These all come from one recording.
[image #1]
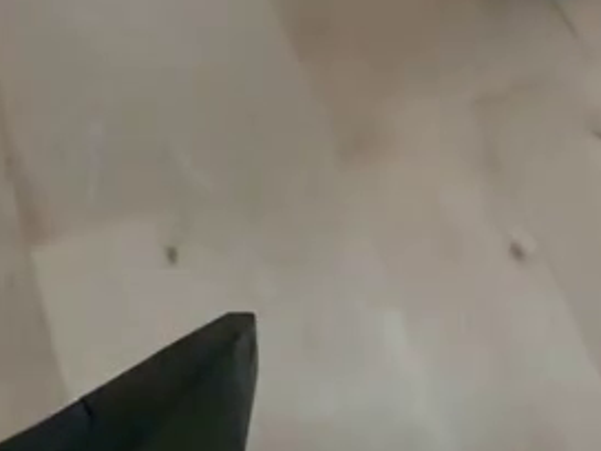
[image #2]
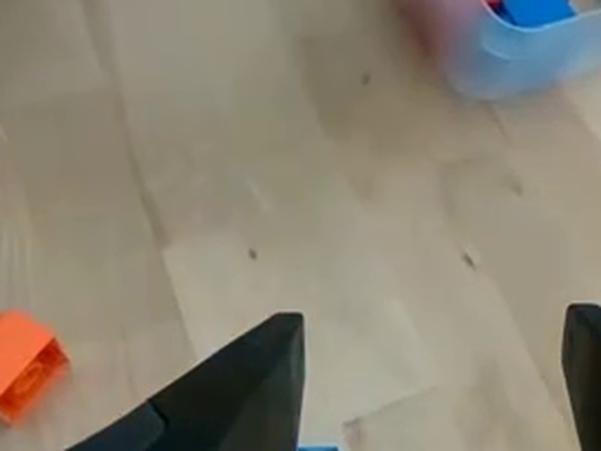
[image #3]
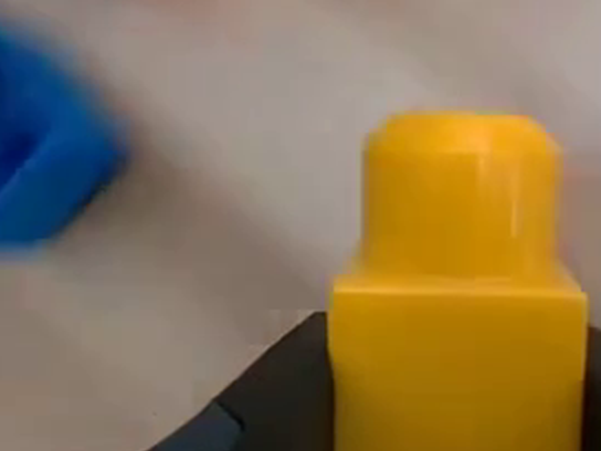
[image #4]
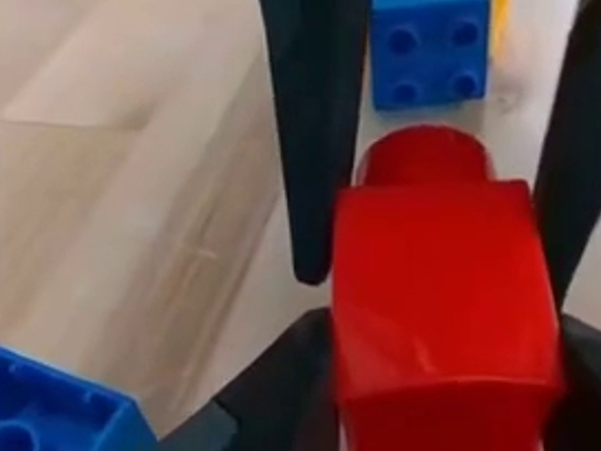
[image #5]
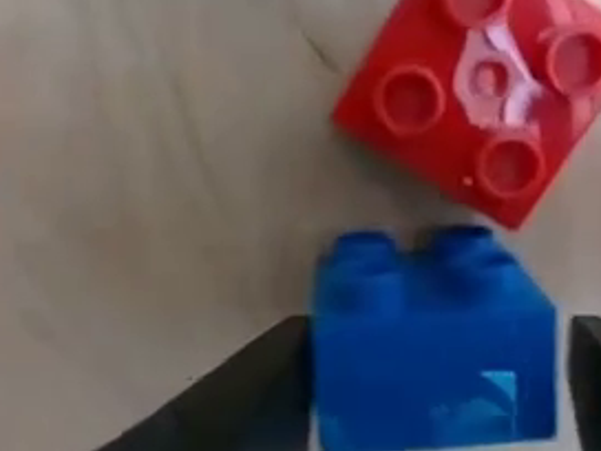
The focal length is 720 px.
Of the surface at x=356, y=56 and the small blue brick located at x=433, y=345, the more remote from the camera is the surface at x=356, y=56.
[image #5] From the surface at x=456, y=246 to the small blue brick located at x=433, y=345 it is 0.026 meters.
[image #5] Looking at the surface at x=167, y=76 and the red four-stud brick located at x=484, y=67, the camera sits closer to the red four-stud brick located at x=484, y=67.
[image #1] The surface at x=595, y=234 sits 0.212 meters from the camera.
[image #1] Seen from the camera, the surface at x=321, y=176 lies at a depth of 0.219 meters.
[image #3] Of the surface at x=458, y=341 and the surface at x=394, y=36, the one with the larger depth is the surface at x=394, y=36.
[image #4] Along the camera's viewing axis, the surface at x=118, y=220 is 0.183 meters out.
